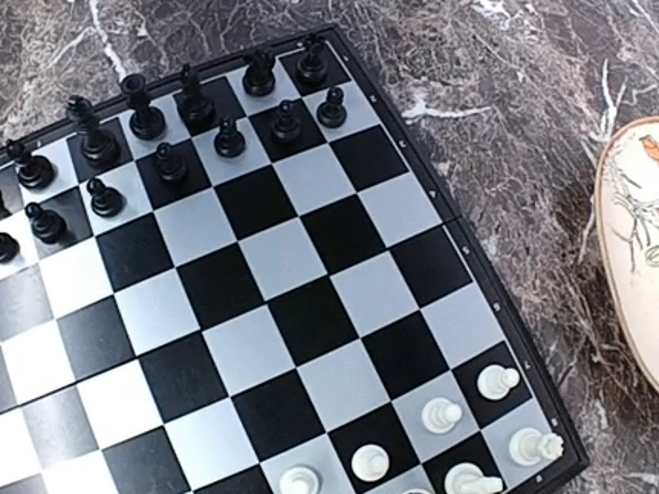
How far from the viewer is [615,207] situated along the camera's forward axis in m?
0.28

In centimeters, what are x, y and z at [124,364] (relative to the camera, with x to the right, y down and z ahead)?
(-9.0, 5.2, 21.6)

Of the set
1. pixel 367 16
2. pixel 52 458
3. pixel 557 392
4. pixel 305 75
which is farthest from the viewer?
pixel 367 16

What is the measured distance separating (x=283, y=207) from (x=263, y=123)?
50 mm

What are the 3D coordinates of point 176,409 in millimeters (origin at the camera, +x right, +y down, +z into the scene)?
(-65, 70, 212)

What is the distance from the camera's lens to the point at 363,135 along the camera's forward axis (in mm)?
270

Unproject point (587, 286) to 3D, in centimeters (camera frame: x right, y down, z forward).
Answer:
(14.6, 2.2, 27.2)

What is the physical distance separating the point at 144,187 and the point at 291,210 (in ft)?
0.24

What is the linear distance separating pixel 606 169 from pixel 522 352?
121 millimetres

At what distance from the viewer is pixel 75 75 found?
0.29m

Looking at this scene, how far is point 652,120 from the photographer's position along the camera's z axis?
0.944ft

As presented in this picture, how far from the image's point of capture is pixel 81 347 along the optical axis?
0.709 feet

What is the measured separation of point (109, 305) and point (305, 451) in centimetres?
11.0

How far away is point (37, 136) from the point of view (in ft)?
0.83

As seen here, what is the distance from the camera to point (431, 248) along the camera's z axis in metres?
0.25

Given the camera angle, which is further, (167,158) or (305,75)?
(305,75)

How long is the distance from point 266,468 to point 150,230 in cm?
12.2

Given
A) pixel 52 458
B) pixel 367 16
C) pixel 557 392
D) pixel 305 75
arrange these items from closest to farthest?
pixel 52 458
pixel 557 392
pixel 305 75
pixel 367 16

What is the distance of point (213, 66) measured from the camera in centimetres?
27.9

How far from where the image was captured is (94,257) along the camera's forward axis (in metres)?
0.23

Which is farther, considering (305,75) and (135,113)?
(305,75)

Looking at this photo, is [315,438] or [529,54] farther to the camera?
[529,54]

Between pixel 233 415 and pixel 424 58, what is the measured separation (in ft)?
0.79
